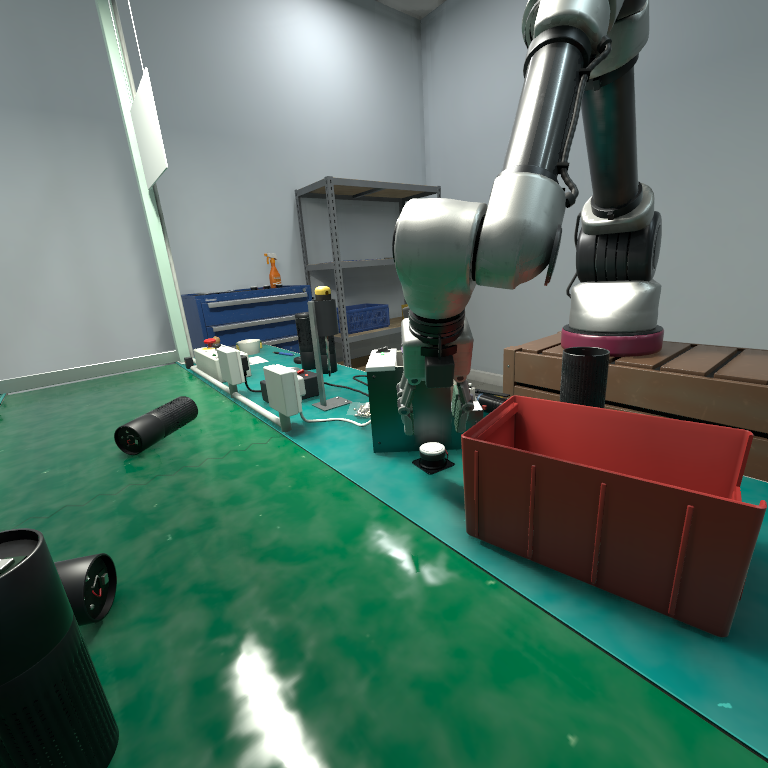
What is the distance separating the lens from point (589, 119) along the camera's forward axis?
1.821 feet

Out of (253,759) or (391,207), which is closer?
(253,759)

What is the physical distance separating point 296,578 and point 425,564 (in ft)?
0.445

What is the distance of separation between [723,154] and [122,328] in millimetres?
3320

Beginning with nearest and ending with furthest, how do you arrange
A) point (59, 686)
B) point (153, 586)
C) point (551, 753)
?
point (59, 686) < point (551, 753) < point (153, 586)

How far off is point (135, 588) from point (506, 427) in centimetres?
45.9

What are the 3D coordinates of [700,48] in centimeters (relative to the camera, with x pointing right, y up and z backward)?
(155.5, 164.8, -190.1)

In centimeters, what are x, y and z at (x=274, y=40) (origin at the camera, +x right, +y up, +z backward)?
(-69.4, 217.9, -245.5)

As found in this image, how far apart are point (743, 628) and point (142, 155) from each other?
5.556 feet

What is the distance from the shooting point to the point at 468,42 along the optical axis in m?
2.819

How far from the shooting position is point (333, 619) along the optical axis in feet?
1.156

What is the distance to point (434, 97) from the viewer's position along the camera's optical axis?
3.154 m

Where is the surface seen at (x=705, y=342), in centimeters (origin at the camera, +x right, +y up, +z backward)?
(179.2, 23.1, -215.8)

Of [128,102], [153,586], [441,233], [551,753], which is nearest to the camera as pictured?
[551,753]

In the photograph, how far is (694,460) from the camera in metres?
0.406

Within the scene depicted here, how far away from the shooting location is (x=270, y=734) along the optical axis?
10.55 inches

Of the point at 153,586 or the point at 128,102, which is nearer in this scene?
the point at 153,586

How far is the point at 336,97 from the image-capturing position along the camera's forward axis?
2.776 meters

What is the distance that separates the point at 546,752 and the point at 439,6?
4.107m

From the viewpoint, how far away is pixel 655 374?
2.100 feet

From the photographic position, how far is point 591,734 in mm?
255

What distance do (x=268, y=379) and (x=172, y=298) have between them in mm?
914

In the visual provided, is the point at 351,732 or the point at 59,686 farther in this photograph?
the point at 351,732
